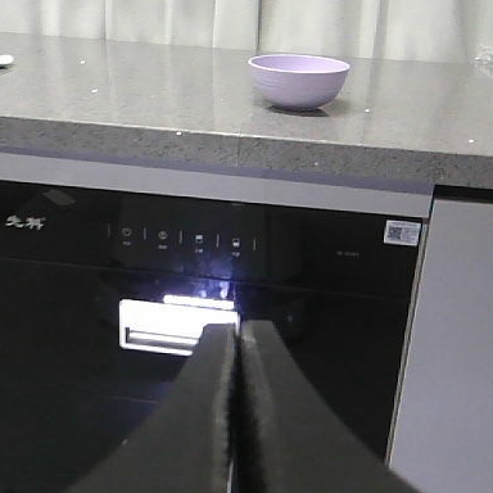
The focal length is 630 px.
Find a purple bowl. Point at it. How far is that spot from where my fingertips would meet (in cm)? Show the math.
Where the fingertips would meet: pixel (237, 369), depth ≈ 12.0 cm
Purple bowl: pixel (294, 81), depth ≈ 79.0 cm
Forward = object depth - fingertip depth = 79.0 - 12.0 = 67.0 cm
Right of the fingertips ≈ 7.2 cm
Down from the fingertips ≈ -19.1 cm
Total distance = sqrt(forward^2 + right^2 + down^2) = sqrt(67.0^2 + 7.2^2 + (-19.1)^2) = 70.0 cm
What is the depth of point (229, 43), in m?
1.32
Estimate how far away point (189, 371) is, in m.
0.09
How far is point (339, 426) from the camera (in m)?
0.08
